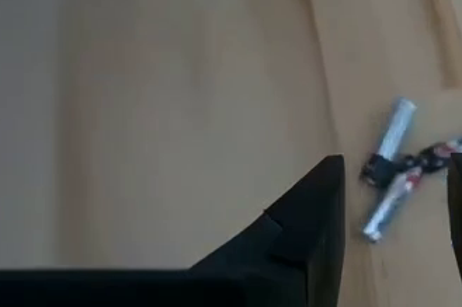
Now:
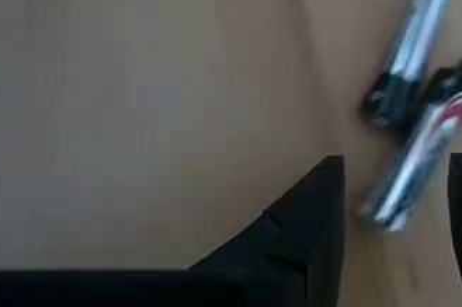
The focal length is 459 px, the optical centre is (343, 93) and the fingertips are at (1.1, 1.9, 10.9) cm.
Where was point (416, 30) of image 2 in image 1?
[393, 132]
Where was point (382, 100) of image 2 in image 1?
[372, 170]
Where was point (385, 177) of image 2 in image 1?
[371, 212]
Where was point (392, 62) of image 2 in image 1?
[379, 149]
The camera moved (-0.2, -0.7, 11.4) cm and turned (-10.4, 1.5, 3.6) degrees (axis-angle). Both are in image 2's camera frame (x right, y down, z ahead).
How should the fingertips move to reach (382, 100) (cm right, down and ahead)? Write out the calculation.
In image 1: (372, 170)
Lens distortion: small, but the shift is too small to rely on once the turn is undone
Estimated depth ≈ 13.0 cm
Right of the camera = (x - centre x) * depth / focal length = (382 - 343) * 13.0 / 459 = 1.1 cm
Down from the camera = (y - centre y) * depth / focal length = (100 - 93) * 13.0 / 459 = 0.2 cm
Offset = (right, down, depth) - fingertips = (1.1, 0.2, 13.0) - (1.1, 1.9, 10.9) = (0.0, -1.7, 2.1) cm
Between the fingers? no
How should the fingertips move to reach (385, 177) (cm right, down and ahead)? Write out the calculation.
In image 1: (371, 212)
Lens distortion: small
With the camera's turn undone = (371, 212) rotated by (10.4, -1.5, -3.6) degrees = (363, 125)
Parallax in y = 125 - 177 = -52 px
Pixels from centre = 125 - 93 = 32 px
Depth = (focal length * move down - pixels from centre * move ahead) / parallax = (459 * (-0.7) - 32 * 11.4) / (-52) = (-321.3 - 364.8) / (-52) = -686.1 / (-52) = 13.2 cm
Right of the camera = (x - centre x) * depth / focal length = (385 - 343) * 13.2 / 459 = 1.2 cm
Down from the camera = (y - centre y) * depth / focal length = (177 - 93) * 13.2 / 459 = 2.4 cm
Offset = (right, down, depth) - fingertips = (1.2, 2.4, 13.2) - (1.1, 1.9, 10.9) = (0.1, 0.5, 2.3) cm
Between the fingers? no
